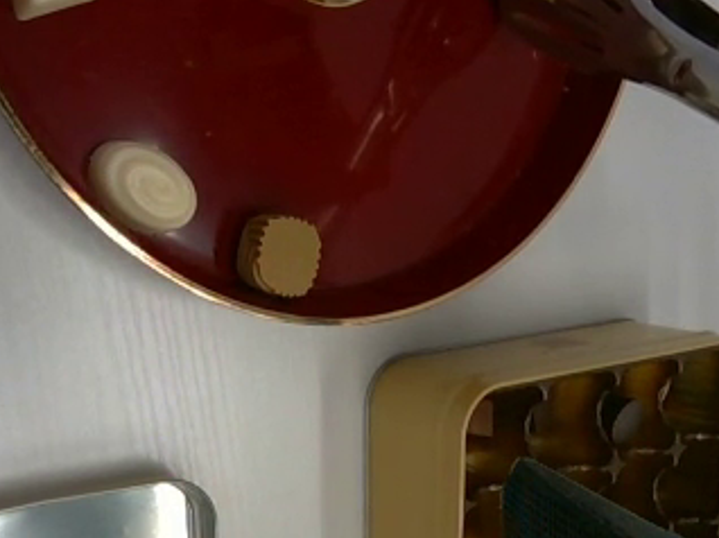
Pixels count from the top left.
<question>Horizontally, relative to the cream swirl round, is the red plate @ (396, 120) left or right in the picture? Return JSON.</question>
<answer>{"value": "right"}</answer>
<question>Is the 2 cm finger gap too small to fit the cream swirl round? Return JSON.</question>
<answer>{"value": true}</answer>
